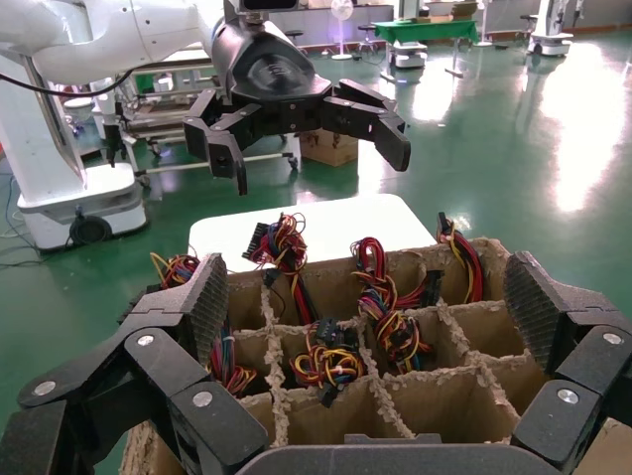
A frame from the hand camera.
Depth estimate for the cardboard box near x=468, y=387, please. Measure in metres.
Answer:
0.382 metres
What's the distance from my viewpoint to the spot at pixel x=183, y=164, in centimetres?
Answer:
340.1 centimetres
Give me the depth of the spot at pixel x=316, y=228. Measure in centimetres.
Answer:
109.7 centimetres
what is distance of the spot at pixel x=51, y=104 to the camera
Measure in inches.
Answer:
84.3 inches
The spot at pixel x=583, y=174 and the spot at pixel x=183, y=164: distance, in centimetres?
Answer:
291.8 centimetres
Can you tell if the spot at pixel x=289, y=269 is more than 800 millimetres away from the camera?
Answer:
no
